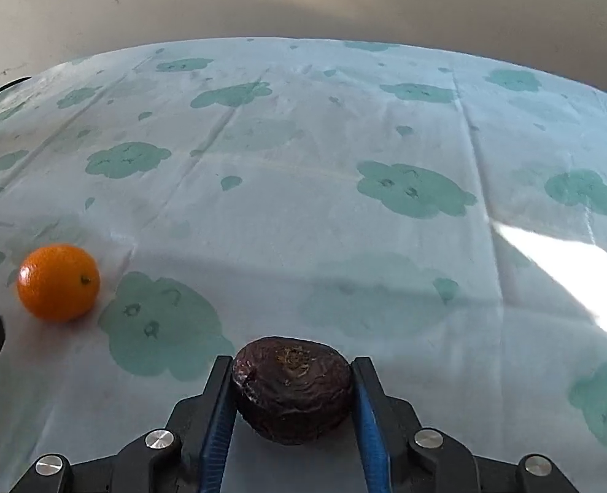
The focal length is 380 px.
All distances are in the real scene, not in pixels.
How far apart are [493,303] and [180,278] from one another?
0.137 meters

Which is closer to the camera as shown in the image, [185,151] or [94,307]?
[94,307]

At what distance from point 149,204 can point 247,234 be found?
6.6cm

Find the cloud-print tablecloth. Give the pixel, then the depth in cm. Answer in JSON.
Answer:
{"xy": [418, 234], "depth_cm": 17.4}

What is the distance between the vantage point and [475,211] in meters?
0.183

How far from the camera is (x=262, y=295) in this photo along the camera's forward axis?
0.505 feet

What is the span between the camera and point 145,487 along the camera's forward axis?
5.6 cm

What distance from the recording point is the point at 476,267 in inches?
6.24

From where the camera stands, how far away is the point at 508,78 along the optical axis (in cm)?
31.4

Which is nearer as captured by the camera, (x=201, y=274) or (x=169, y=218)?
(x=201, y=274)

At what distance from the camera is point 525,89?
0.981 ft

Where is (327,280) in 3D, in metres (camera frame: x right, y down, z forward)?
(0.010, 0.014, 0.158)

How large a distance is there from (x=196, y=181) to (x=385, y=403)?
16.6cm

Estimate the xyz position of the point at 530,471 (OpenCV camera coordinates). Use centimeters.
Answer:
(4.9, 4.6, 5.9)

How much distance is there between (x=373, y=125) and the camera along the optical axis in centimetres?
24.4

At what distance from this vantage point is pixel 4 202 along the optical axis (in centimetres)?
21.8

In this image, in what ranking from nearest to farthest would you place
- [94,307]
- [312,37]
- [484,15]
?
[94,307]
[484,15]
[312,37]

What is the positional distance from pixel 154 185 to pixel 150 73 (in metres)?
0.221
